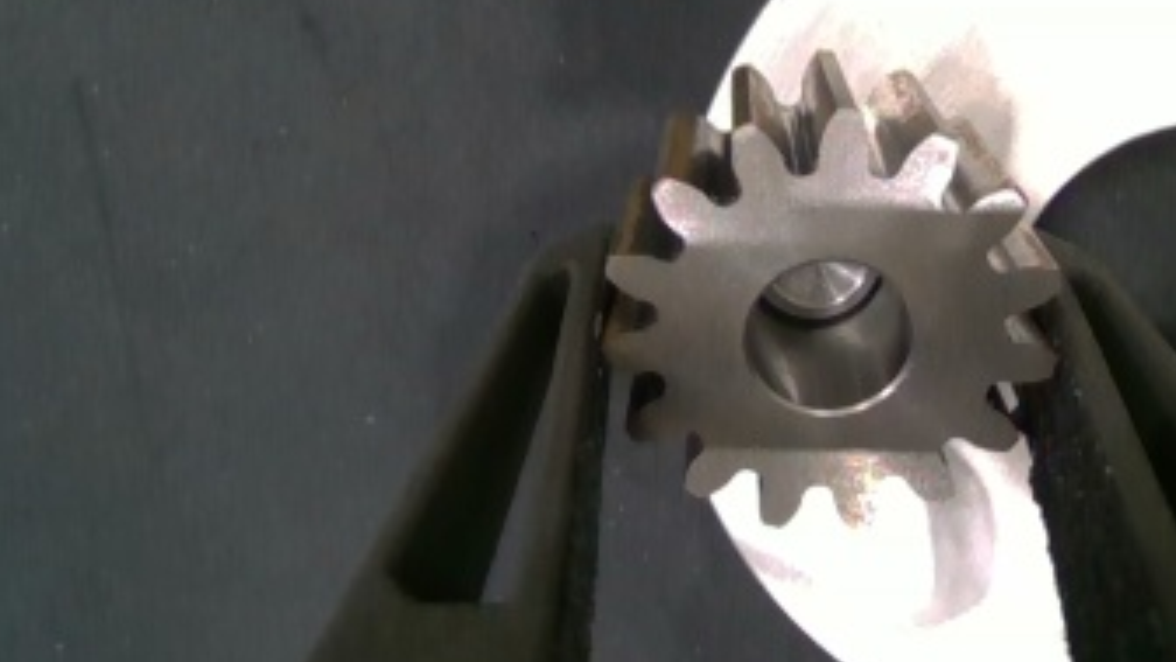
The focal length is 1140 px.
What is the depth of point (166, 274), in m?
0.156
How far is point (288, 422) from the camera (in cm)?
16.2
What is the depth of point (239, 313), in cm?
15.8
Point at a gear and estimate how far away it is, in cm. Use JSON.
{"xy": [820, 295], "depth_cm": 12.0}
